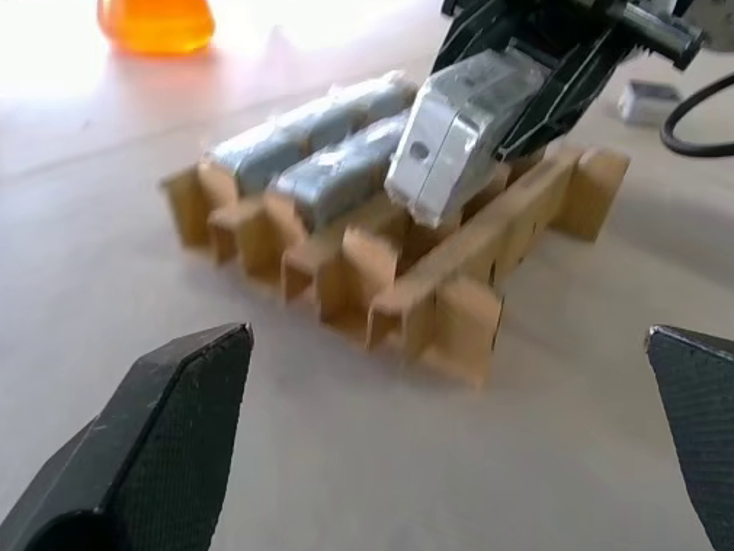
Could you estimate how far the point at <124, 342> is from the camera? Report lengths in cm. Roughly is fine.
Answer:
Approx. 22 cm
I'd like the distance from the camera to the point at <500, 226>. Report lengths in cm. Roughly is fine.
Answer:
Approx. 24 cm
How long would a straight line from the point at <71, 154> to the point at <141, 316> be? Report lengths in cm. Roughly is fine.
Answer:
Approx. 16 cm
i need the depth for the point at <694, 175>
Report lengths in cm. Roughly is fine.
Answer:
Approx. 36 cm
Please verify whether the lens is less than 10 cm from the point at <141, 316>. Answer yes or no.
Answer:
No
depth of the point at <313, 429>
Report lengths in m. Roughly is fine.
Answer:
Approx. 0.19 m
